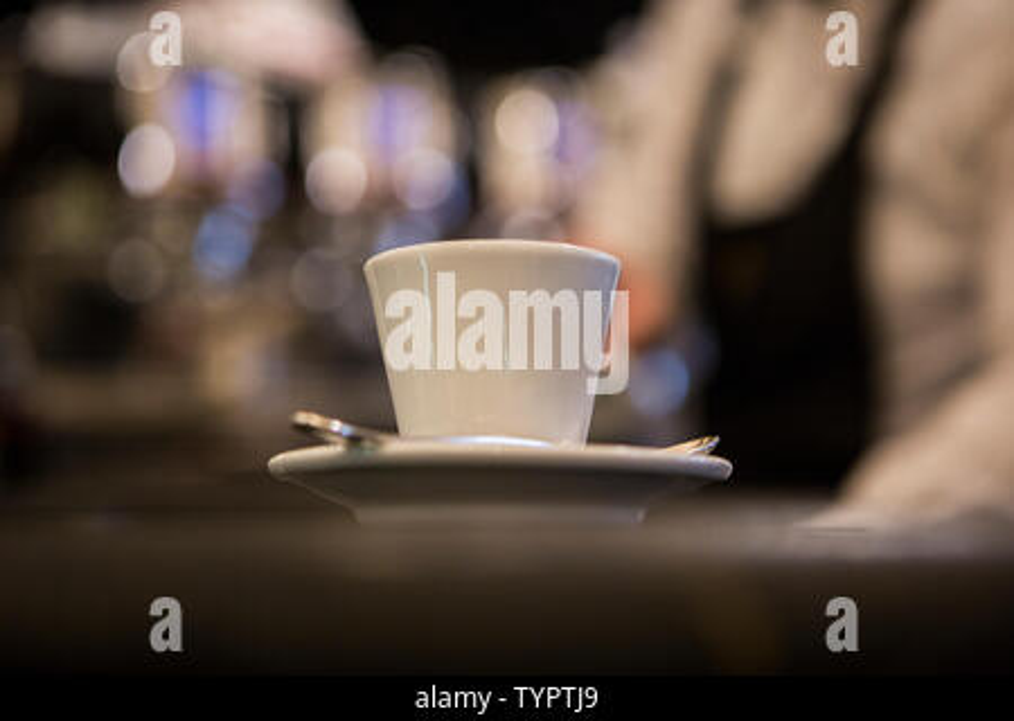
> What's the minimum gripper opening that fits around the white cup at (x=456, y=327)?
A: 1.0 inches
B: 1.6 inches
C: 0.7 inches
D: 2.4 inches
D
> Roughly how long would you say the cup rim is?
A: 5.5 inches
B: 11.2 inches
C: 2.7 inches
C
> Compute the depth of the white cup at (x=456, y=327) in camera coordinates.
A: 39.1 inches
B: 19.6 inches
B
